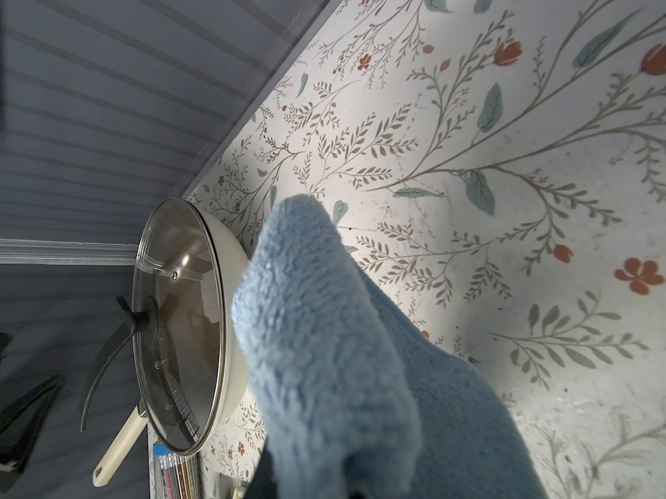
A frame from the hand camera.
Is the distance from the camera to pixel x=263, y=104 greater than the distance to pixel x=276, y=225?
yes
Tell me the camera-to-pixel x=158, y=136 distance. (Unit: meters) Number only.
0.456
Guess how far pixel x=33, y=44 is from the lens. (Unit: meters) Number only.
0.282
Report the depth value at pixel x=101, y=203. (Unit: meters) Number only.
0.579
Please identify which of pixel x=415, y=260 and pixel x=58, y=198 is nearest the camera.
pixel x=415, y=260
